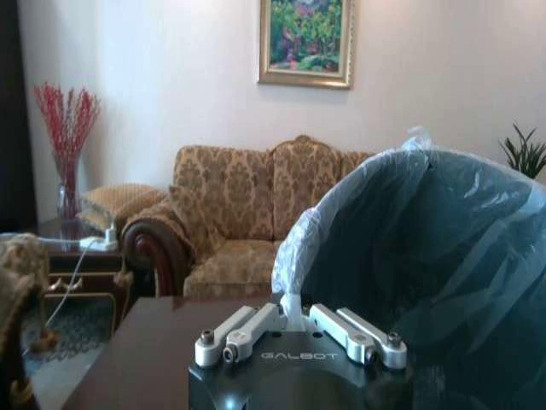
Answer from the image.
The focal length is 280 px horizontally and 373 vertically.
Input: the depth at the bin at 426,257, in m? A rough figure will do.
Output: 0.26 metres.
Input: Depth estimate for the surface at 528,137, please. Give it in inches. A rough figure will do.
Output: 97 inches.
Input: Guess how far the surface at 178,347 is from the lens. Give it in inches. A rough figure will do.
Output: 32 inches.
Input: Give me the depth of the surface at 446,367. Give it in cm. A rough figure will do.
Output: 26 centimetres.
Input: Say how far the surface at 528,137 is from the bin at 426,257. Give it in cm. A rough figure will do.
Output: 311 centimetres.
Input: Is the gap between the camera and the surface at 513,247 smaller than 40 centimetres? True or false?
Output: True.
